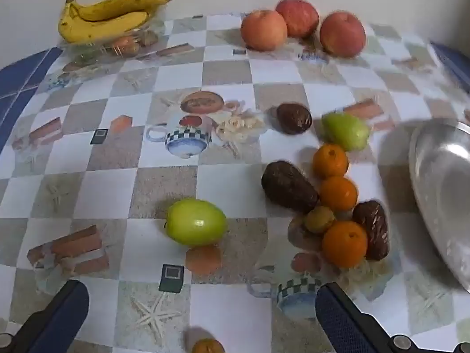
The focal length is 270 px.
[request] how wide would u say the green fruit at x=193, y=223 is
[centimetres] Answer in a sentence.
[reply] In reality, the green fruit at x=193, y=223 is 4.6 centimetres wide.
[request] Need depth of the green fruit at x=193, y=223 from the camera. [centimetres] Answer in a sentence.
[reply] In this image, the depth of the green fruit at x=193, y=223 is roughly 19.7 centimetres.
